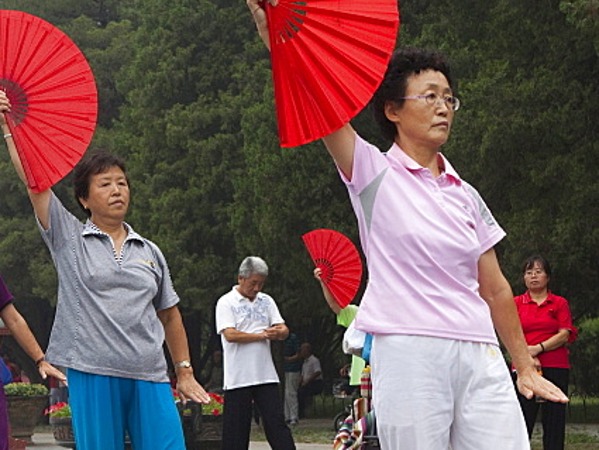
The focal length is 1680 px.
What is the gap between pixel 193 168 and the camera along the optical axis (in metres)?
33.9

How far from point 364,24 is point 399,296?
909 millimetres

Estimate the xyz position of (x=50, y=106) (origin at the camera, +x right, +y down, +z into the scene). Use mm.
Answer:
(-1188, -565, 7973)

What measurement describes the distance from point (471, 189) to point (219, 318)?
9.91 meters

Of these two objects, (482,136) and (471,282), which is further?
(482,136)

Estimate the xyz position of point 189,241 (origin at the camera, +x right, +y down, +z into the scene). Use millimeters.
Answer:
(-2209, 338, 33696)

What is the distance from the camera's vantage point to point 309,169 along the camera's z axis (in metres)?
28.6

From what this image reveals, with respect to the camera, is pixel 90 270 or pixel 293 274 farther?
pixel 293 274

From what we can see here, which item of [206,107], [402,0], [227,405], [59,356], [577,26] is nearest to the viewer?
[59,356]

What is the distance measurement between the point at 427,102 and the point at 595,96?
17.7m

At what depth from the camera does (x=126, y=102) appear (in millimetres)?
42587

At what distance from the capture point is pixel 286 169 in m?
28.9

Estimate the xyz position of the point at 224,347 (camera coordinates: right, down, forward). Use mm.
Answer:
(-698, 1146, 15654)

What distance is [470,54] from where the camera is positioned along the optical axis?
974 inches

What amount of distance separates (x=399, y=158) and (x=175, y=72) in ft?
94.0

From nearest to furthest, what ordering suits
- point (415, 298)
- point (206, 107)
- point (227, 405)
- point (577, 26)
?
point (415, 298)
point (227, 405)
point (577, 26)
point (206, 107)

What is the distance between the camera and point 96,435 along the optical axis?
285 inches

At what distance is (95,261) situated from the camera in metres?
7.47

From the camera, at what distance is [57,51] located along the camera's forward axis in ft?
26.5

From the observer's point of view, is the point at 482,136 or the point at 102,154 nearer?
the point at 102,154

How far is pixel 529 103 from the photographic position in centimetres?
2274

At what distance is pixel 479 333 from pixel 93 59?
122ft

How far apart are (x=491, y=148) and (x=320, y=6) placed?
17461mm
